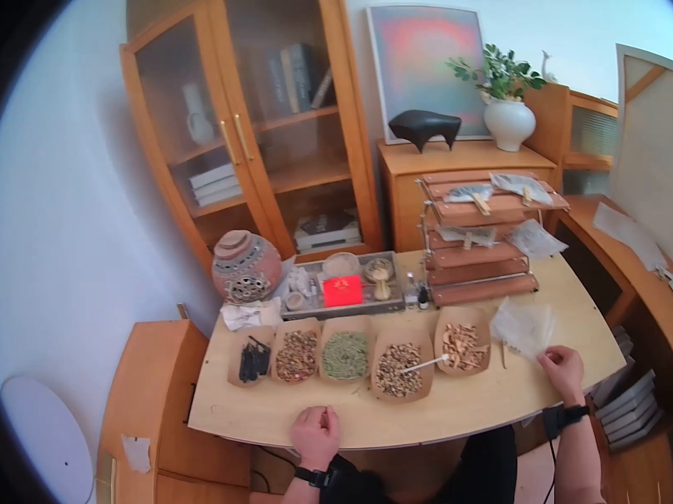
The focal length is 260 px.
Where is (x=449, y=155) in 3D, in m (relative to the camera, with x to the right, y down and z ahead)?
(0.392, -0.349, 0.814)

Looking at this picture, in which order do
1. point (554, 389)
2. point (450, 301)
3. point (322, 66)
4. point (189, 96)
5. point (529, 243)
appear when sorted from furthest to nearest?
point (189, 96) > point (322, 66) > point (450, 301) > point (529, 243) > point (554, 389)

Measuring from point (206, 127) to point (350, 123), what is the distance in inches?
21.20

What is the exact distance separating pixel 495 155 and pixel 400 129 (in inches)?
14.44

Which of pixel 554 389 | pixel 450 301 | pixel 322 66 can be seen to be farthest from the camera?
pixel 322 66

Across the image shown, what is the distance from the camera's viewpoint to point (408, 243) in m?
0.908

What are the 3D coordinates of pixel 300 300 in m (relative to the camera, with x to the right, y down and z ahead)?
(-0.093, 0.124, 0.653)

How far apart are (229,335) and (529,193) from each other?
781 millimetres

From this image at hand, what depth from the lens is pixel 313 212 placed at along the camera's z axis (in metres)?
1.126

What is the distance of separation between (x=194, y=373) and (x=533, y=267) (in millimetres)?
1137

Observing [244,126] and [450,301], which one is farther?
[244,126]

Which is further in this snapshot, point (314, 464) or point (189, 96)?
point (189, 96)

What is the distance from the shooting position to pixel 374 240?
95.5 cm

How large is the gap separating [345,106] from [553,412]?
900mm

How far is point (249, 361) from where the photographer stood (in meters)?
0.569

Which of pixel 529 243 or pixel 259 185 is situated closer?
pixel 529 243

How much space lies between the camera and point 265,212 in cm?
87.3

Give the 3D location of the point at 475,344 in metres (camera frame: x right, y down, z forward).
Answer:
(0.292, 0.197, 0.468)

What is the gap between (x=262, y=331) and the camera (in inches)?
24.21

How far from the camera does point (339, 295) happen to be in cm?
63.3

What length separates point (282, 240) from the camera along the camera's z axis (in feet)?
3.152

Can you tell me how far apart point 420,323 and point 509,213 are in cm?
36.2

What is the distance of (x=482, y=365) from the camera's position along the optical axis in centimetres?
42.6
